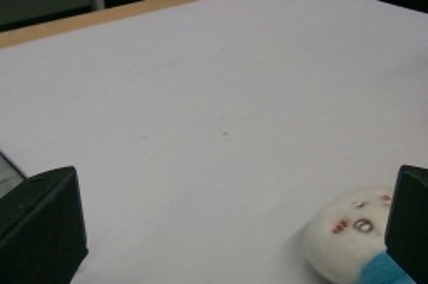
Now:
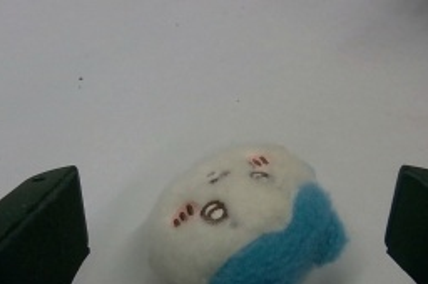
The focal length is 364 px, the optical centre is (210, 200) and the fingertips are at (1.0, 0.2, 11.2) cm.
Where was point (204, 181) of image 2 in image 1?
[352, 206]
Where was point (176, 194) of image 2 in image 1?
[332, 213]
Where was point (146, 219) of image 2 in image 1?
[301, 229]
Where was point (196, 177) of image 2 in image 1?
[344, 204]
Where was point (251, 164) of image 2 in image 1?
[382, 199]
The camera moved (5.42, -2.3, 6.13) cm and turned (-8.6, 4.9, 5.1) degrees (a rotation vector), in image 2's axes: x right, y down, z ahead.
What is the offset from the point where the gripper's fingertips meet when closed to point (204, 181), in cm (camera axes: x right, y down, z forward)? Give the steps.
Same point in image 1: (352, 206)
Lens distortion: small
With the camera's turn undone = (352, 206) rotated by (8.6, -4.9, -5.1) degrees = (316, 141)
Parallax in x = 316 - 204 = 112 px
Pixels from centre = 316 - 210 = 106 px
Depth = (focal length * move right - pixels from centre * move ahead) / parallax = (364 * 5.42 - 106 * 6.13) / 112 = (1972.88 - 649.78) / 112 = 1323.1 / 112 = 11.8 cm
Right of the camera = (x - centre x) * depth / focal length = (204 - 210) * 11.8 / 364 = -0.2 cm
Down from the camera = (y - centre y) * depth / focal length = (181 - 200) * 11.8 / 364 = -0.6 cm
From the fingertips = (right, down, depth) - fingertips = (-0.2, -0.6, 11.8) - (1.0, 0.2, 11.2) = (-1.2, -0.8, 0.6) cm
If I closed now, would that point be between the fingertips? maybe
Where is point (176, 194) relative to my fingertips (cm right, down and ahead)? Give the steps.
Same point in image 1: (332, 213)
Lens distortion: small
With the camera's turn undone = (332, 213) rotated by (8.6, -4.9, -5.1) degrees = (297, 149)
Parallax in x = 297 - 176 = 121 px
Pixels from centre = 297 - 210 = 87 px
Depth = (focal length * move right - pixels from centre * move ahead) / parallax = (364 * 5.42 - 87 * 6.13) / 121 = (1972.88 - 533.31) / 121 = 1439.57 / 121 = 11.9 cm
Right of the camera = (x - centre x) * depth / focal length = (176 - 210) * 11.9 / 364 = -1.1 cm
Down from the camera = (y - centre y) * depth / focal length = (194 - 200) * 11.9 / 364 = -0.2 cm
From the fingertips = (right, down, depth) - fingertips = (-1.1, -0.2, 11.9) - (1.0, 0.2, 11.2) = (-2.1, -0.4, 0.7) cm
If I closed now, would that point be between the fingertips? maybe
